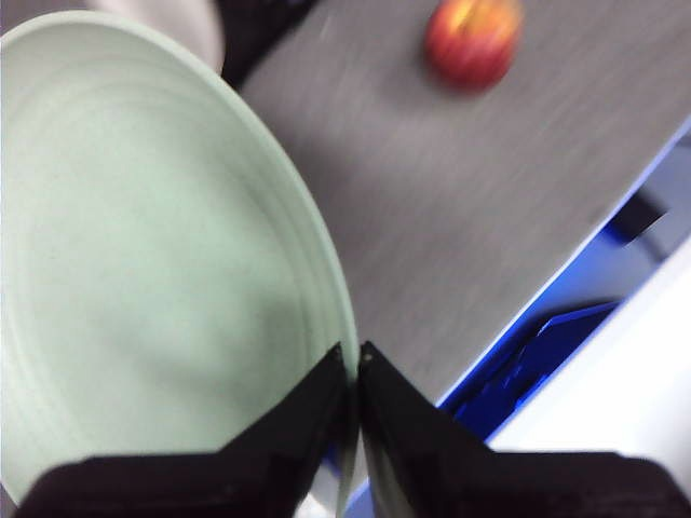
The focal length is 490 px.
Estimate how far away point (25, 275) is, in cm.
18.7
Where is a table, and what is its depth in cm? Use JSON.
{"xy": [432, 215], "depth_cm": 41.4}
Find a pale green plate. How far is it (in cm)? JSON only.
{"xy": [140, 248], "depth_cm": 17.6}
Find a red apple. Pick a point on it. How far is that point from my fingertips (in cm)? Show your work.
Where the fingertips would meet: pixel (357, 377), depth ≈ 12.3 cm
Red apple: pixel (472, 41), depth ≈ 39.2 cm
Forward = object depth − fingertip depth = 39.2 − 12.3 = 26.9 cm
Right of the fingertips ≈ 9.4 cm
Down from the fingertips ≈ -20.3 cm
Total distance = √(forward² + right² + down²) = √(26.9² + 9.4² + (-20.3)²) = 35.0 cm
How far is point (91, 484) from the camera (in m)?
0.05
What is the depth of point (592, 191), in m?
0.40
